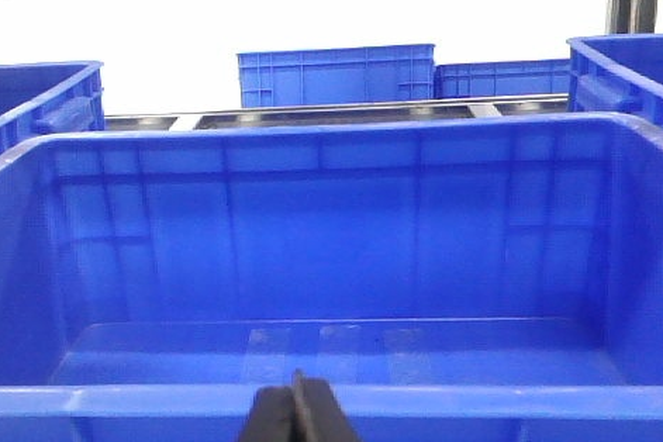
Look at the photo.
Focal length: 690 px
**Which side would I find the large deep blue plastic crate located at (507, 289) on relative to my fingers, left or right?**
right

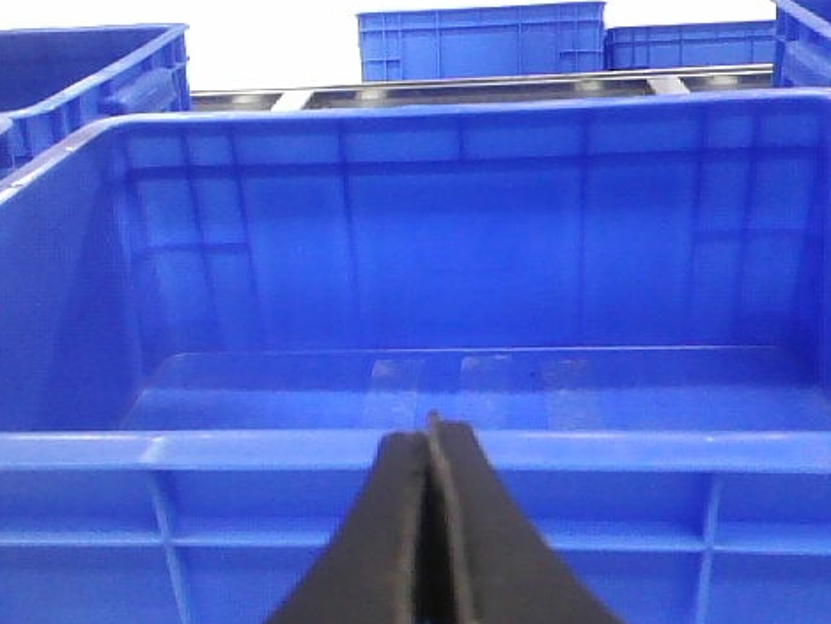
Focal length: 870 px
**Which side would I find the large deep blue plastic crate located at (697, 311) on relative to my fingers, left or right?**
right

